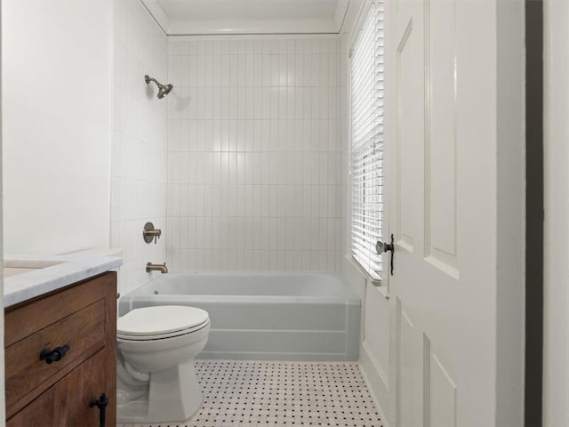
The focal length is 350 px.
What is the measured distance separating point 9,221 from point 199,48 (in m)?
2.15

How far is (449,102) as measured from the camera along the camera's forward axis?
0.67 meters

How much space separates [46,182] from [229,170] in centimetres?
155

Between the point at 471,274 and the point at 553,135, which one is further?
the point at 471,274

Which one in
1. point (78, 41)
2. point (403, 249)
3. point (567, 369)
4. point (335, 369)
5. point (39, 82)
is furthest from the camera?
point (335, 369)

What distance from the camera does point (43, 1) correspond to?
1502mm

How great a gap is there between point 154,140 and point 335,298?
181 cm

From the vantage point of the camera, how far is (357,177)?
2258mm

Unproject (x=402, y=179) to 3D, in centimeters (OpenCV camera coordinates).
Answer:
(35, -10, 103)

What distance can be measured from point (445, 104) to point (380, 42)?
1.16 meters

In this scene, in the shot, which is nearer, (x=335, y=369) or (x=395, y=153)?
(x=395, y=153)

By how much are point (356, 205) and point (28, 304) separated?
1914mm

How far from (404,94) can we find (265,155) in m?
1.99

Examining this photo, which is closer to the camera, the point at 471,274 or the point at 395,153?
the point at 471,274

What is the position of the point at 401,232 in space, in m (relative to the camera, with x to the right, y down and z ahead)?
(0.35, 0.06, 1.04)

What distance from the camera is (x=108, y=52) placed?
6.67 ft

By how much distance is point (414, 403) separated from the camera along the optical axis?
35.3 inches

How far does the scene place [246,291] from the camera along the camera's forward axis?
2865 mm

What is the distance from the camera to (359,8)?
210cm

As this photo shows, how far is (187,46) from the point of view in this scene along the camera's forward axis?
292 centimetres

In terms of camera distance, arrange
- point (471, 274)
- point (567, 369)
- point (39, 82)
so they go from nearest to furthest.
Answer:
point (567, 369)
point (471, 274)
point (39, 82)

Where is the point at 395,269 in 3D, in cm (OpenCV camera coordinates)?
(36, 18, 112)

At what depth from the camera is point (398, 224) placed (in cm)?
108
